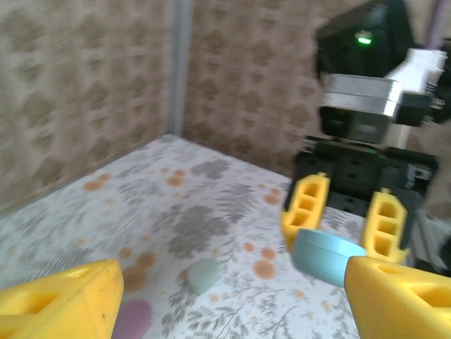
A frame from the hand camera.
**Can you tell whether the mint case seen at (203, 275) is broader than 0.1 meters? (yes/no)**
no

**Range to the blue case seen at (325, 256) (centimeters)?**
15 centimeters

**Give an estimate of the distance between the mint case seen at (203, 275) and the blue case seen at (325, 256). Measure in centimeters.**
33 centimeters

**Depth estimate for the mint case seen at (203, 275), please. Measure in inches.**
17 inches

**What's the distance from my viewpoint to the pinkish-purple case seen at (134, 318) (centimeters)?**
35 centimeters

